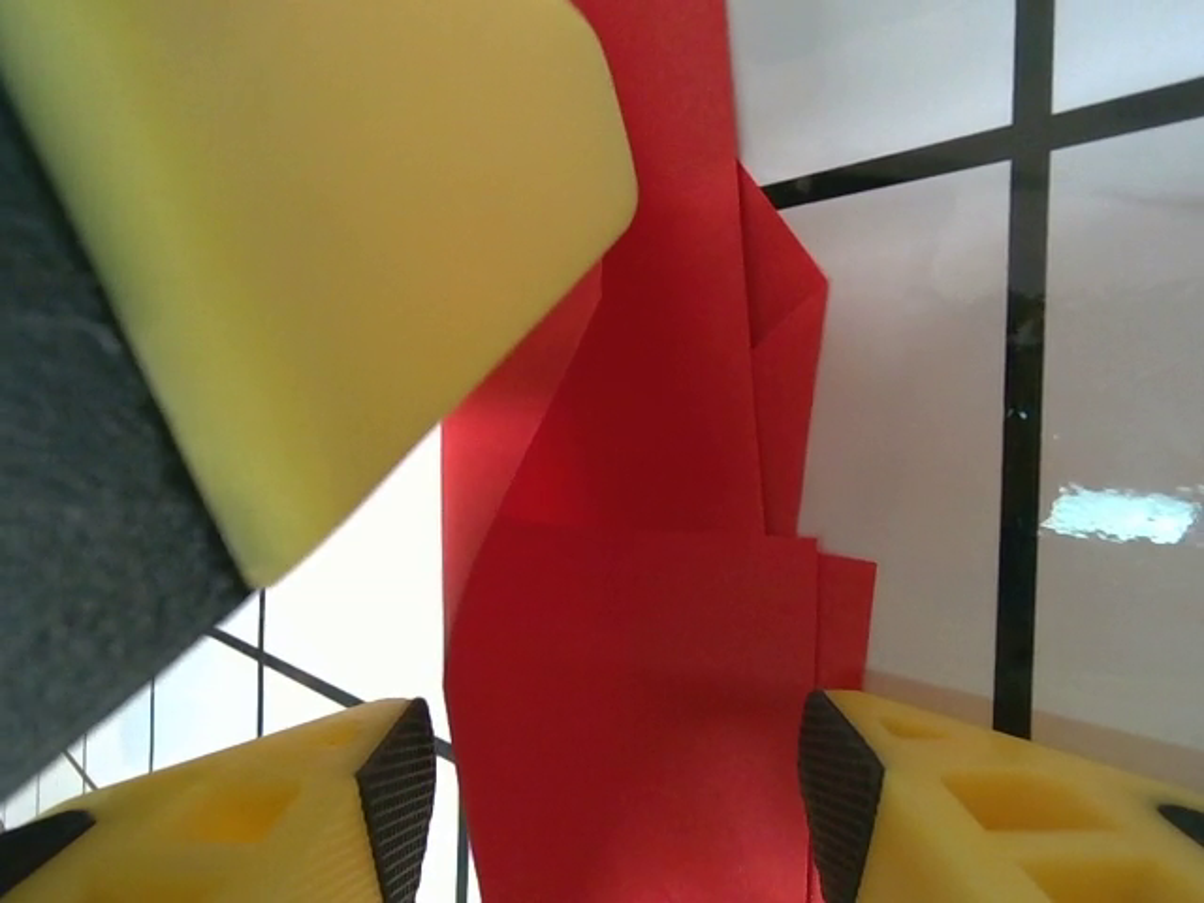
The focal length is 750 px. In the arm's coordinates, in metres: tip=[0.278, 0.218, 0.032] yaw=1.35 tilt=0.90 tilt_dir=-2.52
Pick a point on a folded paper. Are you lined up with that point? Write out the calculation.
Folded paper: pixel (640, 621)
Spot straight below the gripper: (709, 704)
Gap right in the image ≈ -0.011 m
Gap up in the image ≈ 0.012 m
Image right, in the arm's axes = (cos(yaw), sin(yaw)) = (cos(1.35), sin(1.35)) = (0.219, 0.976)
Image up, in the arm's axes = (-sin(yaw), cos(yaw)) = (-0.976, 0.219)
Move = gap right · image right + gap up · image up = -0.011 · (0.219, 0.976) + 0.012 · (-0.976, 0.219) = (-0.014, -0.008) m
Target = tip + move = (0.278, 0.218) + (-0.014, -0.008) = (0.264, 0.210) m
Length of the move = √((-0.014)² + (-0.008)²) = 0.016 m
Lined up (within 0.02 m)? 0.016 < 0.02, so yes
